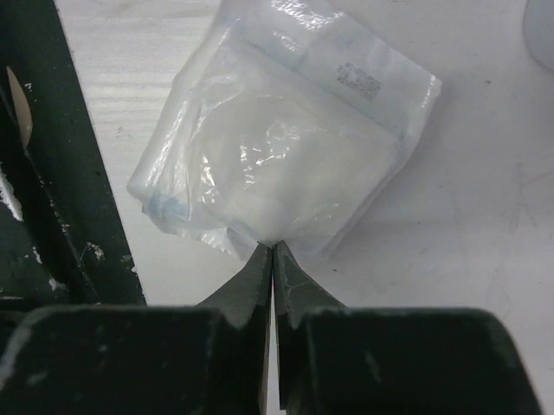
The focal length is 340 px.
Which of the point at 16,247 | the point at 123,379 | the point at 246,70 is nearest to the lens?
the point at 123,379

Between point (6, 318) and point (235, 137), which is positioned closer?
point (235, 137)

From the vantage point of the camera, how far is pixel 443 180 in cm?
15.2

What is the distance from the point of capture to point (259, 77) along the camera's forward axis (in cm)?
12.1

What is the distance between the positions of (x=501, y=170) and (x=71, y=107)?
0.191 meters

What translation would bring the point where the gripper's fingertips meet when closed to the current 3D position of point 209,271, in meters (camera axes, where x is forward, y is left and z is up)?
(0.031, 0.034, -0.017)

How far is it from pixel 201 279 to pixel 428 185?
0.409ft

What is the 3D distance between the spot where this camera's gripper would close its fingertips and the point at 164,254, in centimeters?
6.3

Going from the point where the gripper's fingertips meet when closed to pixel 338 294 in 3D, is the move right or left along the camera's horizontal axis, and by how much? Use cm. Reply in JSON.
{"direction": "right", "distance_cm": 3.6}

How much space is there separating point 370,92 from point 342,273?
9.5cm

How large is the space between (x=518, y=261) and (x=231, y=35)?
0.177m

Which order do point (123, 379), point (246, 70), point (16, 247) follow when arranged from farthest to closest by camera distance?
1. point (16, 247)
2. point (246, 70)
3. point (123, 379)

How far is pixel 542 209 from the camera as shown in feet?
0.521

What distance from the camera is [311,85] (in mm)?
123

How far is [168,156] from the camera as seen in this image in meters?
0.127

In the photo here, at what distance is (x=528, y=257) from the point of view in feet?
0.568

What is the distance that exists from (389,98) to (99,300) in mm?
200

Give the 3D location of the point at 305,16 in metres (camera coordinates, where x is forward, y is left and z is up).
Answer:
(0.119, -0.010, 0.068)

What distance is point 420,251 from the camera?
0.563ft

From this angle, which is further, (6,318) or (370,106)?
(6,318)

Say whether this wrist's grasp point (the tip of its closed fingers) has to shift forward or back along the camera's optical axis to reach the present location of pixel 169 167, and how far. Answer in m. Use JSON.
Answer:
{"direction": "back", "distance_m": 0.022}

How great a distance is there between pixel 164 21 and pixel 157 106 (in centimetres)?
3.2

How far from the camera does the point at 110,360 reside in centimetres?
3.1

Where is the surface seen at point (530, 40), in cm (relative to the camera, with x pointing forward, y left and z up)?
(12.2, -9.2, 6.2)

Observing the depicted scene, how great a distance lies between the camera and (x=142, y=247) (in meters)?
0.173

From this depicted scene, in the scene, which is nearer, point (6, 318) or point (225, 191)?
point (225, 191)

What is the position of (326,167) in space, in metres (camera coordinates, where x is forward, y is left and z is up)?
(0.130, -0.019, 0.016)
